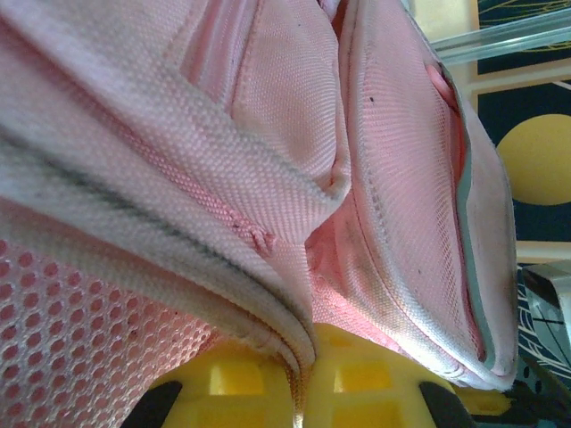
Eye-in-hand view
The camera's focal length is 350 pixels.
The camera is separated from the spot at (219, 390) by 7.0 cm.
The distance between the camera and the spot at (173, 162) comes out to 6.7 cm.
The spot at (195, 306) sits 6.8 cm from the camera.
